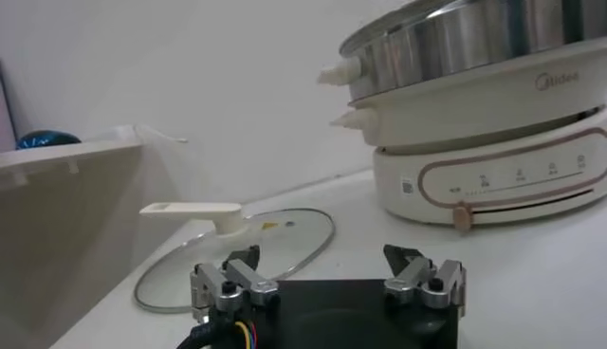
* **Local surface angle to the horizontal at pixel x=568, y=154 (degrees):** 85
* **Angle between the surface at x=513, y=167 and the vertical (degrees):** 7
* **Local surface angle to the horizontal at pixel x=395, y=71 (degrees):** 86
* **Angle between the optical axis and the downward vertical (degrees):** 80
